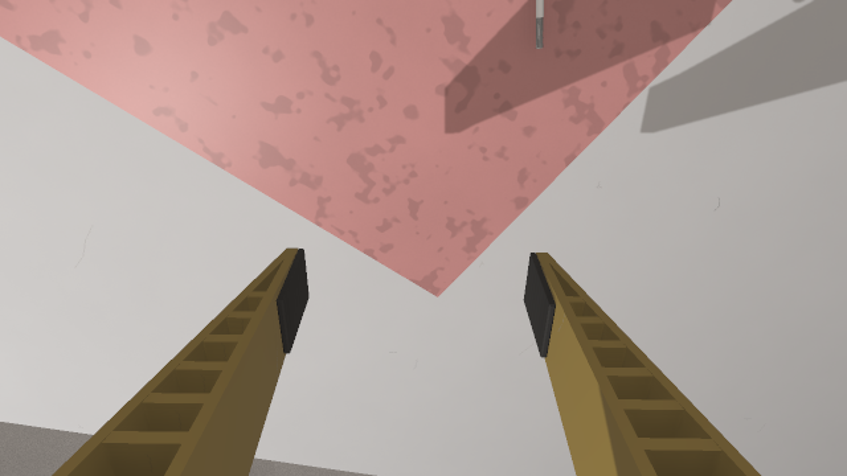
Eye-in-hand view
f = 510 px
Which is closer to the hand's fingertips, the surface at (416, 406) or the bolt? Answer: the bolt
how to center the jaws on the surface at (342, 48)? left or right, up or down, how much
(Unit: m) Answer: left 0.030 metres; up 0.056 metres
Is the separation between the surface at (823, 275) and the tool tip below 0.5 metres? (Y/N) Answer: Y
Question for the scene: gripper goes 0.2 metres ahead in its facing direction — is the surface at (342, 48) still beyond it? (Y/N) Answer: N
